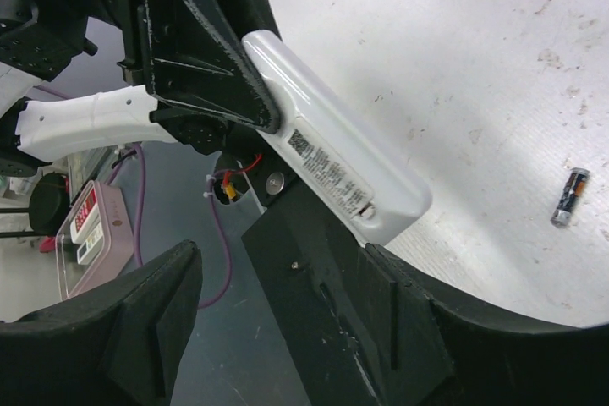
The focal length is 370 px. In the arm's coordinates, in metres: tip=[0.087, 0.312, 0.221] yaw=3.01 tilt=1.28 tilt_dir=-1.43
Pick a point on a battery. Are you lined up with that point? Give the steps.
Battery: pixel (574, 186)
Going straight down, the gripper lands at: (455, 282)
Gap right in the image ≈ 0.093 m
Gap up in the image ≈ 0.061 m
Image right, in the arm's axes = (cos(yaw), sin(yaw)) = (cos(3.01), sin(3.01)) = (-0.991, 0.131)
Image up, in the arm's axes = (-sin(yaw), cos(yaw)) = (-0.131, -0.991)
Move = gap right · image right + gap up · image up = 0.093 · (-0.991, 0.131) + 0.061 · (-0.131, -0.991) = (-0.100, -0.048) m
New position = tip + move = (0.087, 0.312) + (-0.100, -0.048) = (-0.013, 0.264) m
Distance to move = √((-0.100)² + (-0.048)²) = 0.111 m
Lined up (within 0.02 m)? 0.111 ≥ 0.02, so no
